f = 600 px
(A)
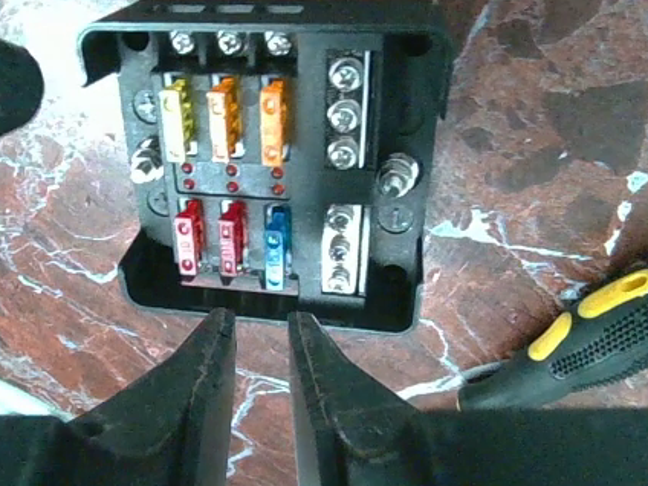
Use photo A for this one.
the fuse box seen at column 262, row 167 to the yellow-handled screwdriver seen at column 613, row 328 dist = 11cm
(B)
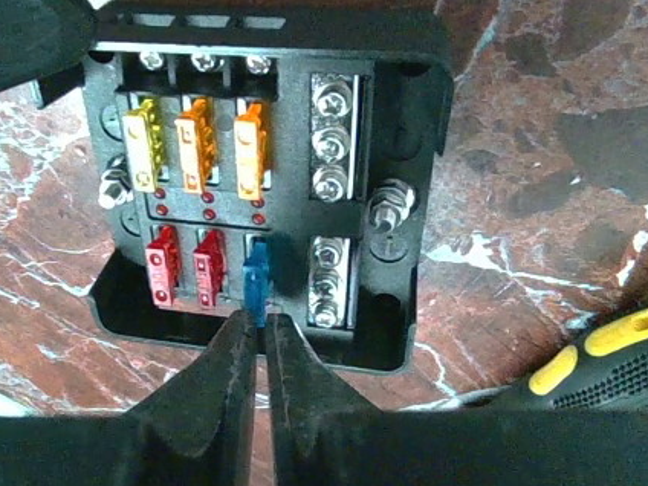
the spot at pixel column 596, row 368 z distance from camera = 16cm
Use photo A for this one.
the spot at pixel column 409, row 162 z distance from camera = 16cm
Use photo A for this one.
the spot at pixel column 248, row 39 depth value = 14cm
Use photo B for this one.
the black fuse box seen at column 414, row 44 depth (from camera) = 11cm
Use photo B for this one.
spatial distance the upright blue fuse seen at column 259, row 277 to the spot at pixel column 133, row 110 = 5cm
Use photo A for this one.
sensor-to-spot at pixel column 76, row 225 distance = 21cm
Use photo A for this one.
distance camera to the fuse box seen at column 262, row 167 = 16cm
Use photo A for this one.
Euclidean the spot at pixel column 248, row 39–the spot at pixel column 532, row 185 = 9cm
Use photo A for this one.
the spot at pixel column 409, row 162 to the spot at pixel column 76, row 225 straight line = 12cm
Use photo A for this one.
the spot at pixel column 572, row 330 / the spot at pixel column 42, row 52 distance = 18cm
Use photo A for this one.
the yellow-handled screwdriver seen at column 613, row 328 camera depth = 17cm
